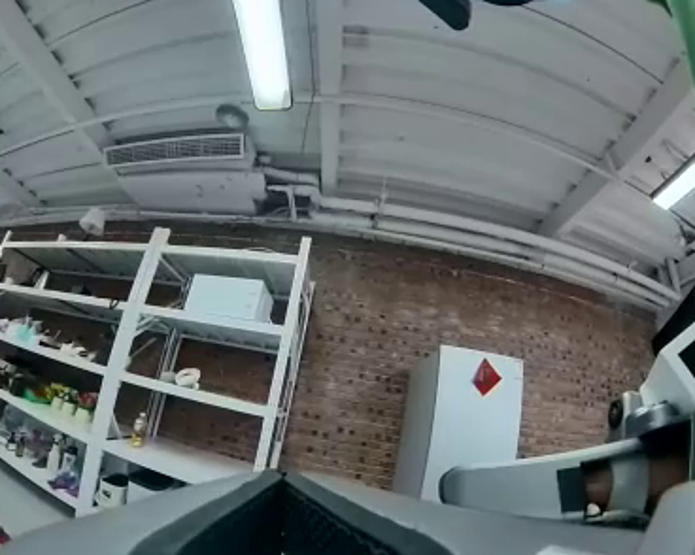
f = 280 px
- Does the gap between the lens and the spot at x=354, y=146 exceed 1 m?
- yes
- Which object has the greater depth, the spot at x=323, y=357 or the spot at x=140, y=312? Tell me briefly.
- the spot at x=323, y=357
- Give me the range from the camera to the spot at x=95, y=293. Tell me briefly.
- Estimated at 2.00 m.
- What's the camera's distance to the spot at x=501, y=184? Tell me briefly.
- Estimated at 2.27 m.
- Find the distance between the spot at x=354, y=146 and the spot at x=167, y=340. Tell me briefly.
- Estimated: 2.05 m.
